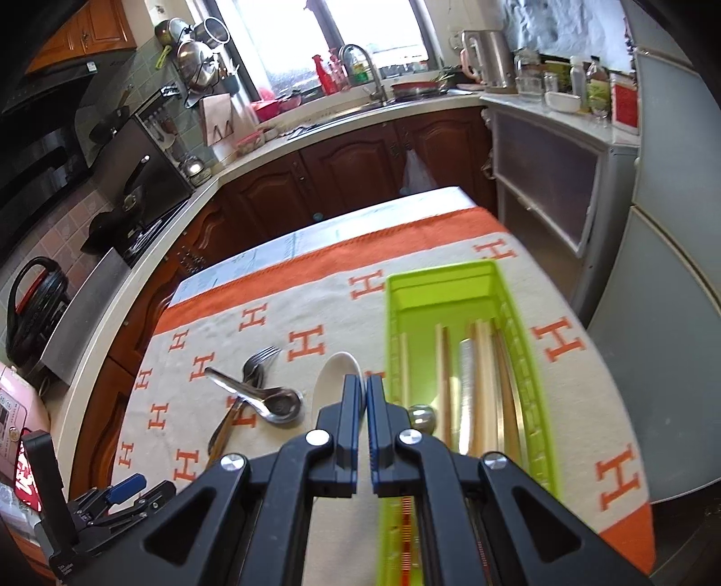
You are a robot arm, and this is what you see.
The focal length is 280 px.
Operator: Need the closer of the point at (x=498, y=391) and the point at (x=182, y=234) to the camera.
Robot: The point at (x=498, y=391), I think.
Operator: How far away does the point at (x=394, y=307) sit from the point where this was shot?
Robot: 283 millimeters, roughly.
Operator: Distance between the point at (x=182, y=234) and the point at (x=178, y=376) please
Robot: My estimate is 556 millimeters.
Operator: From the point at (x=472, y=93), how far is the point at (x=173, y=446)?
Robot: That's roughly 1350 millimeters.
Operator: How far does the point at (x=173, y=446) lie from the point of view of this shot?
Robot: Estimated at 268 millimeters.
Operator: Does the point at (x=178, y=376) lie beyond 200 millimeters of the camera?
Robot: Yes
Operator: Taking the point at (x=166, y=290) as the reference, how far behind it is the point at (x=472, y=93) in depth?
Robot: Around 166 millimeters deeper.
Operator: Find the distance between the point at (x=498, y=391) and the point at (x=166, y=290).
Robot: Around 775 millimeters.
